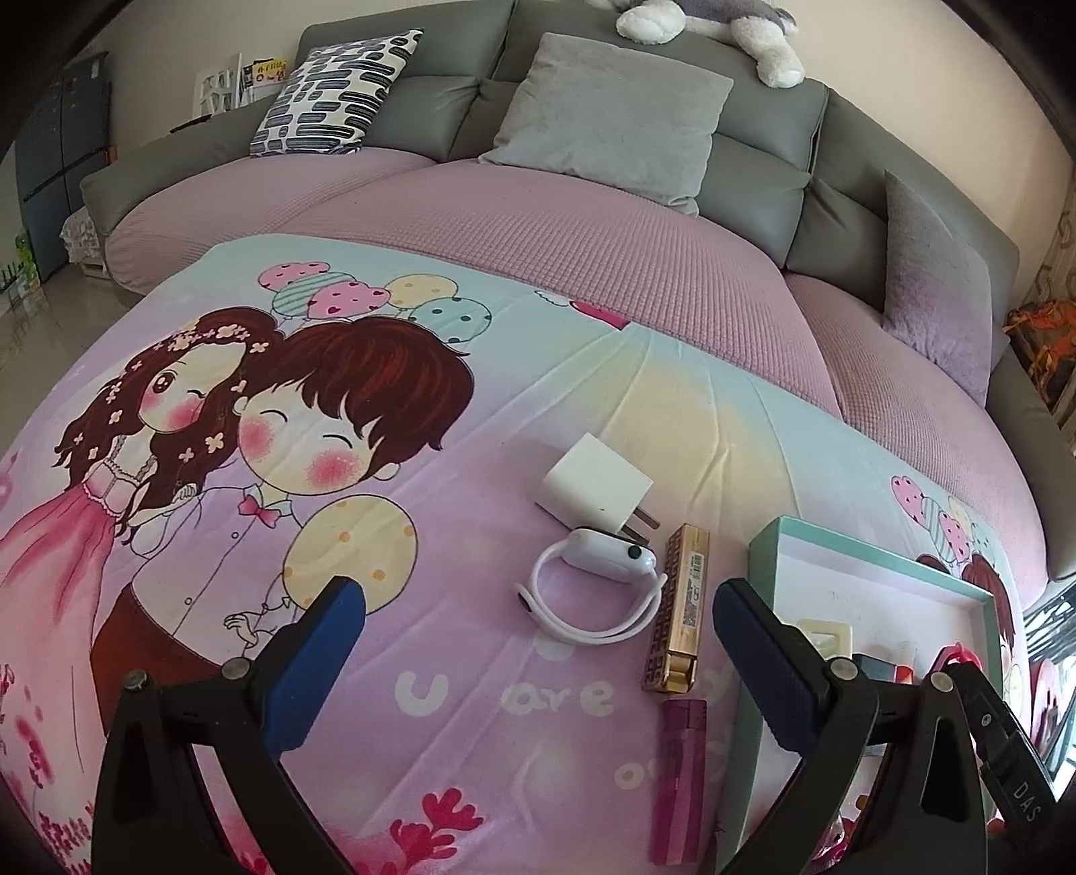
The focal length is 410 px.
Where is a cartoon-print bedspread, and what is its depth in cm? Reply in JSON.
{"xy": [304, 411], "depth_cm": 20.9}
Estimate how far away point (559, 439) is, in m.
0.231
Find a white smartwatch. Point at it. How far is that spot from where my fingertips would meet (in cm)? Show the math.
Where the fingertips would meet: at (535, 571), depth ≈ 13.1 cm
White smartwatch: at (603, 554), depth ≈ 16.6 cm
Ahead = object depth − fingertip depth = 16.6 − 13.1 = 3.5 cm
Right of the fingertips ≈ 2.8 cm
Down from the fingertips ≈ 0.2 cm
Straight-line distance = √(ahead² + right² + down²) = √(3.5² + 2.8² + 0.2²) = 4.5 cm
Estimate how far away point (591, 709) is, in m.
0.151
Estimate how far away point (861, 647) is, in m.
0.173
